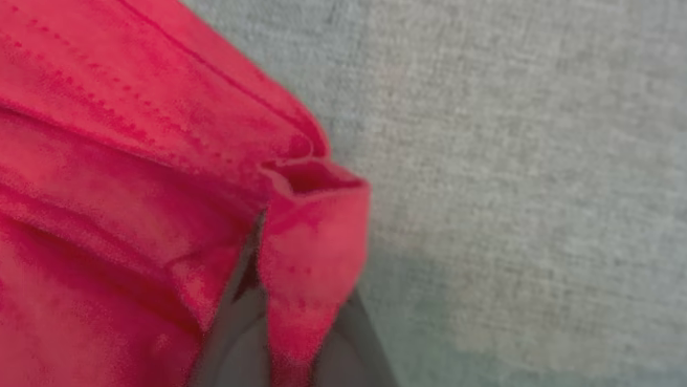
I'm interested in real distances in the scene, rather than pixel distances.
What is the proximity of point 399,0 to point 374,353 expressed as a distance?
5.6 centimetres

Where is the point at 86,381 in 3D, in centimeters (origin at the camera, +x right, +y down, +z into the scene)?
(-4.6, 3.4, 8.8)

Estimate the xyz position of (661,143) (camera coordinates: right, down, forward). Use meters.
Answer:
(0.054, -0.009, 0.095)

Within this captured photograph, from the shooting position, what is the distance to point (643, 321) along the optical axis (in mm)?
100

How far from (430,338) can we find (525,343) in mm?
17

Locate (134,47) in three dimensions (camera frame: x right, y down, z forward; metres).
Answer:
(-0.035, -0.024, 0.081)

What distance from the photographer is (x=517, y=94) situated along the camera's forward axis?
0.298ft

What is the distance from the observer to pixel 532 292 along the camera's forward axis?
0.316ft

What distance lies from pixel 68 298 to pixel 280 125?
49 millimetres

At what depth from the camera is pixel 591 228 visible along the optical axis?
96mm

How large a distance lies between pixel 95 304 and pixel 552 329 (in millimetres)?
82

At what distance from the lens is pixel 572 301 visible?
9.8 centimetres

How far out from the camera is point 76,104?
81 millimetres

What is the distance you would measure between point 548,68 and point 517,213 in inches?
0.99

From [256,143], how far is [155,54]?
23 mm

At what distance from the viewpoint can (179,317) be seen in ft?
0.297

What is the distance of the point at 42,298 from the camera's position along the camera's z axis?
86 mm

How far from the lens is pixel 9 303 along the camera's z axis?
8.7cm
